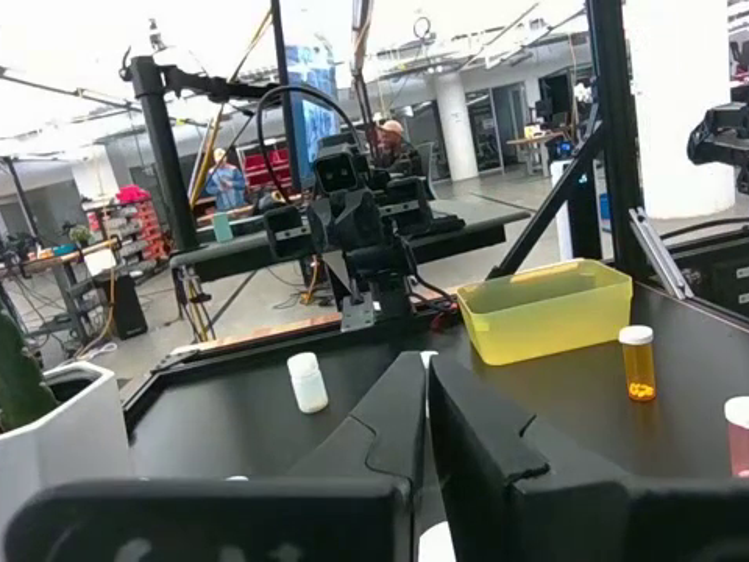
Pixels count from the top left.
Gripper shoves the white translucent medicine bottle @ [301, 381] sideways, camera view: which way does it go, left or right? Answer in JSON. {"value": "left"}
Towing the white translucent medicine bottle @ [301, 381] and the white cap @ [748, 411] away from the lens together, is the white translucent medicine bottle @ [301, 381] the trailing one? Answer in JSON. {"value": "no"}
Does nudging the white cap @ [748, 411] toward the right edge of the picture mean closing in on the white translucent medicine bottle @ [301, 381] sideways? Answer in JSON. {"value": "no"}
Which of the white translucent medicine bottle @ [301, 381] or the white cap @ [748, 411] could a straight wire from the camera reach only using the longer length? Answer in JSON. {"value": "the white translucent medicine bottle"}
